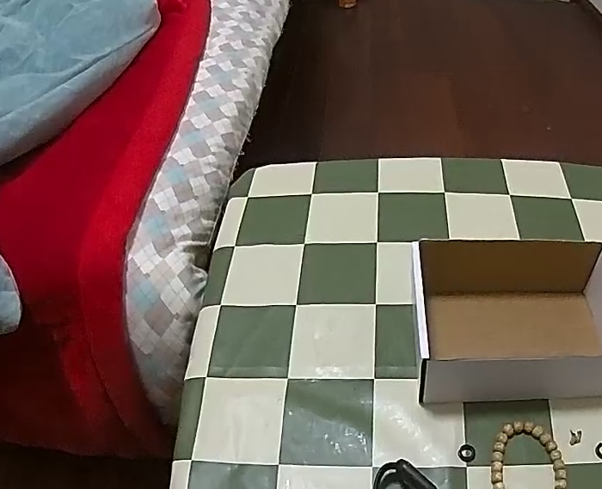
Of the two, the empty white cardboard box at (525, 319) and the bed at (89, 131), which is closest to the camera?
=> the empty white cardboard box
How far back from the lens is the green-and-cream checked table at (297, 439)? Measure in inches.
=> 15.8 inches
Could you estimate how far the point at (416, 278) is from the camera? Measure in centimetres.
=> 40.8 centimetres
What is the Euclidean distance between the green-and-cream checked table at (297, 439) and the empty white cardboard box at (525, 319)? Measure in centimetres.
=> 23.2 centimetres
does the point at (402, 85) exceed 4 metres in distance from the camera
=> no
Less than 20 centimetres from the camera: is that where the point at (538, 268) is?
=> no
